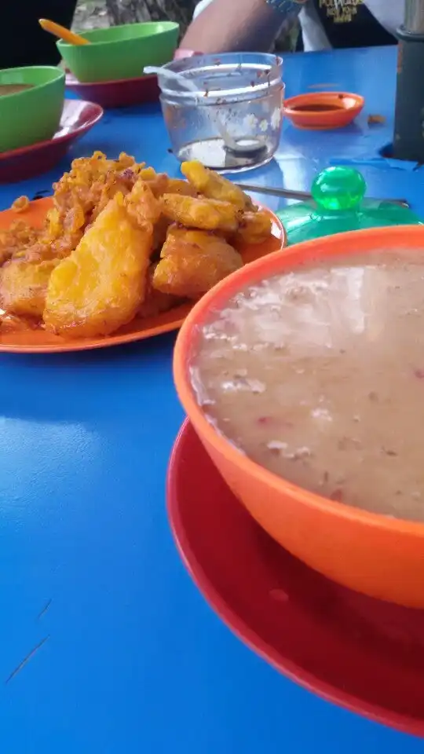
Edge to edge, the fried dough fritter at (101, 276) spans two inches.
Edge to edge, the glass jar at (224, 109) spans four inches.
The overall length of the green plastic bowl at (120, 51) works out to five inches.
